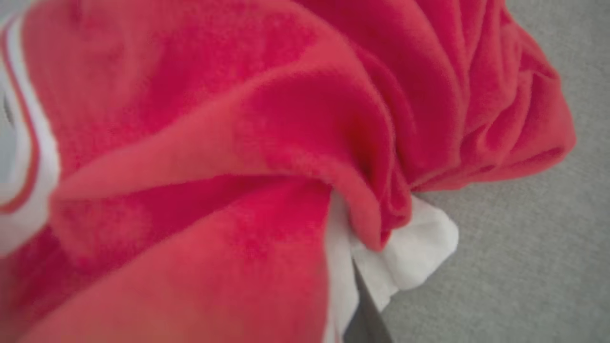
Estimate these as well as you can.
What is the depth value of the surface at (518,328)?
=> 3.5 in
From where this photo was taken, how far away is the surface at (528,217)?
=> 3.7 in
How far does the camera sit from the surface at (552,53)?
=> 4.2 in
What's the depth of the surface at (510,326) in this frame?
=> 3.5 in
